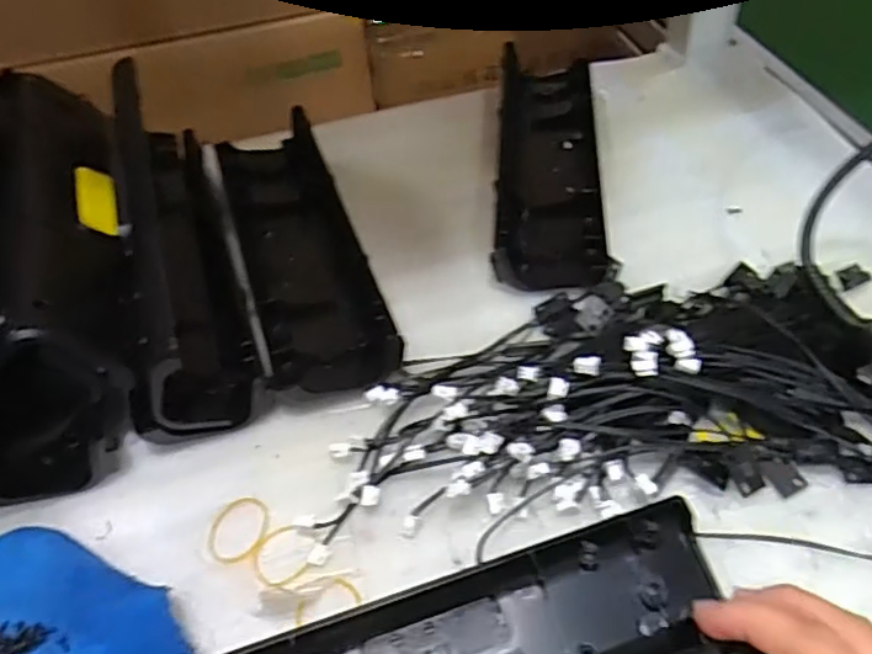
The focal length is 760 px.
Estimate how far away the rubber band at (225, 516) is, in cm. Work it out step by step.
Endpoints: (238, 497), (238, 562)
True size ≈ 3.1 cm
Size in pixels = 562 − 497 = 65 px
Distance = focal length × true size / size in pixels = 760 × 3.1 / 65 = 36.2 cm
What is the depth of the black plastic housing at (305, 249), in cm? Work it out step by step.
Endpoints: (228, 143), (335, 392)
True size ≈ 16.6 cm
Size in pixels = √((335 − 228)² + (392 − 143)²) = 271 px
Distance = focal length × true size / size in pixels = 760 × 16.6 / 271 = 46.6 cm
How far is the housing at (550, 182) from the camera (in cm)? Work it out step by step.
Endpoints: (575, 60), (566, 289)
True size ≈ 15.9 cm
Size in pixels = √((575 − 566)² + (289 − 60)²) = 229 px
Distance = focal length × true size / size in pixels = 760 × 15.9 / 229 = 52.8 cm
